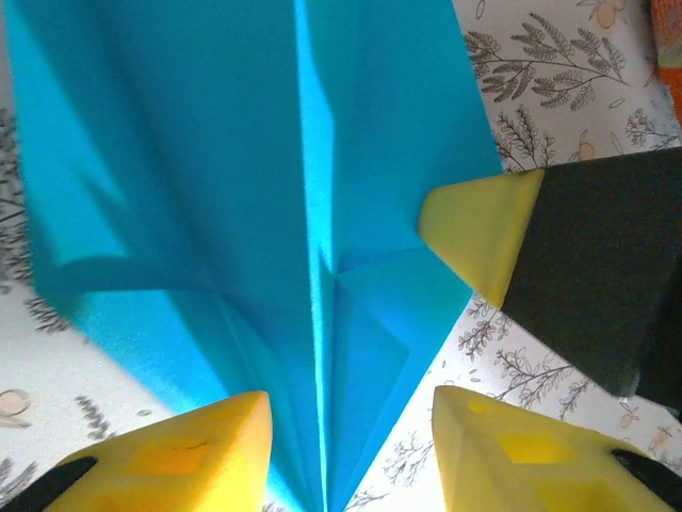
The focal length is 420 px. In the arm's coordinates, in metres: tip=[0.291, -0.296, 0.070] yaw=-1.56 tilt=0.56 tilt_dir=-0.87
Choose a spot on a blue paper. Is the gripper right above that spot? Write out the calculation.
Blue paper: at (247, 226)
Where the gripper would land: (300, 359)
Gap right in the picture ≈ -0.015 m
Gap up in the picture ≈ 0.040 m
Picture right, in the arm's axes = (cos(yaw), sin(yaw)) = (cos(-1.56), sin(-1.56)) = (0.011, -1.000)
Picture up, in the arm's axes = (-sin(yaw), cos(yaw)) = (1.000, 0.011)
Move = gap right * picture right + gap up * picture up = -0.015 * (0.011, -1.000) + 0.040 * (1.000, 0.011) = (0.040, 0.015) m
New position = tip + move = (0.291, -0.296) + (0.040, 0.015) = (0.331, -0.281) m
Length of the move = sqrt(0.040^2 + 0.015^2) = 0.043 m
Lined up (within 0.02 m)? 0.043 >= 0.02, so no
